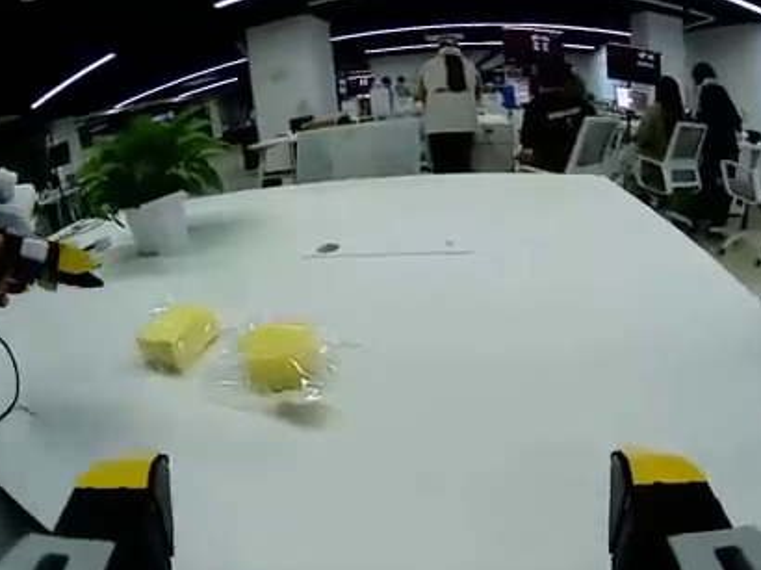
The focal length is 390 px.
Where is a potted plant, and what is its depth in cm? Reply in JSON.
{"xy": [154, 168], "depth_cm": 69.3}
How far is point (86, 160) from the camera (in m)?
0.632
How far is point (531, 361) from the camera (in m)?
0.360
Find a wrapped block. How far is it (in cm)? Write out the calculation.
Pixel: (281, 357)
Edge pixels: (280, 323), (280, 392)
Apparent size = 392 − 323 = 69 px
Real size ≈ 6.9 cm
Distance = focal length × real size / apparent size = 390 × 6.9 / 69 = 39.0 cm
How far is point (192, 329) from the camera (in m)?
0.419
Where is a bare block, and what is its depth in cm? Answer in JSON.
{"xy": [177, 336], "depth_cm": 39.4}
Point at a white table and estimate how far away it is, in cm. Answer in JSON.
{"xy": [535, 385], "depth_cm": 32.9}
